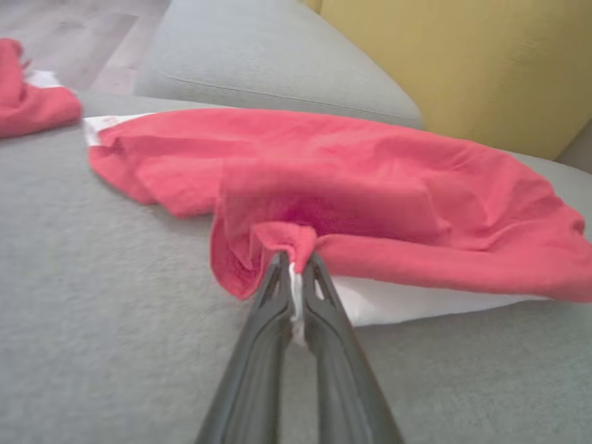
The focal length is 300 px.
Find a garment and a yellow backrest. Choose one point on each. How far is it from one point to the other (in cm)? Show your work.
Garment: pixel (420, 210), depth ≈ 16.1 cm
Yellow backrest: pixel (510, 68), depth ≈ 51.7 cm
Difference across the image ≈ 42.1 cm
Depth difference = 51.7 − 16.1 = 35.6 cm
Distance = √(difference across the image² + depth difference²) = √(42.1² + 35.6²) = 55.1 cm
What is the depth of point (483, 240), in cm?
20.7
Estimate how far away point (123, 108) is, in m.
0.283
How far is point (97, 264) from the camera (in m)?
0.155
